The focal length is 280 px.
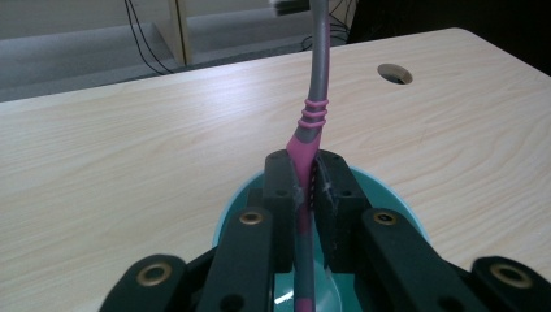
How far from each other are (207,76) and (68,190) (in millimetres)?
189

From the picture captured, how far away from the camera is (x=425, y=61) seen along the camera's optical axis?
0.424 metres

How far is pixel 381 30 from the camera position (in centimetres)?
139.1

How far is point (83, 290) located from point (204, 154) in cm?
13.3

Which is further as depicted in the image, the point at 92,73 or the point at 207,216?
the point at 92,73

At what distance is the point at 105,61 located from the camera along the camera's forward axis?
1405mm

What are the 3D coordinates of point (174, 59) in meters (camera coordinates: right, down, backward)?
(-0.529, -0.508, -1.471)

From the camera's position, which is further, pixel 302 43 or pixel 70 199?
pixel 302 43

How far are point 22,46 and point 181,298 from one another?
75.68 inches

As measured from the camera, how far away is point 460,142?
0.313 m

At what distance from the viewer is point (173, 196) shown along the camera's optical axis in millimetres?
228

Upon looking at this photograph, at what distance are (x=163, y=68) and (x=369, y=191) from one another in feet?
4.870

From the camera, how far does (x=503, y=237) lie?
0.783 feet

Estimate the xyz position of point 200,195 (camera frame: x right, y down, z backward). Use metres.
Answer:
(-0.062, 0.032, -0.232)

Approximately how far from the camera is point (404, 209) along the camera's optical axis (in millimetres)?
121

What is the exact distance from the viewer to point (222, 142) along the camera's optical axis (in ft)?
0.894

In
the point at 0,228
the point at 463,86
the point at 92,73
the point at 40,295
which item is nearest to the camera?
the point at 40,295
